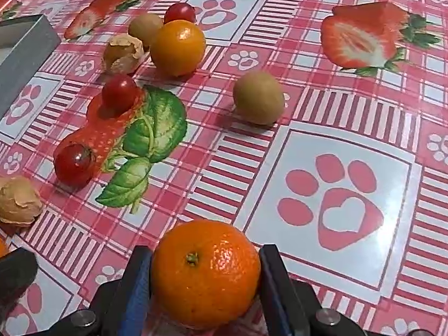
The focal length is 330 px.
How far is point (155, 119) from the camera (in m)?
0.191
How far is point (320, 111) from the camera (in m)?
0.162
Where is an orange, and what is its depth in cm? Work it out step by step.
Position in the image: (204, 274)
Opposite edges: (151, 268), (258, 281)
Span in pixels = √((258 − 151)² + (281 − 268)²) = 108 px
True span ≈ 3.5 cm
Depth = focal length × true span / span in pixels = 330 × 3.5 / 108 = 10.7 cm
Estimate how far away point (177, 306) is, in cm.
9.9
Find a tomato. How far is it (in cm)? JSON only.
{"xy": [120, 90], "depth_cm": 19.2}
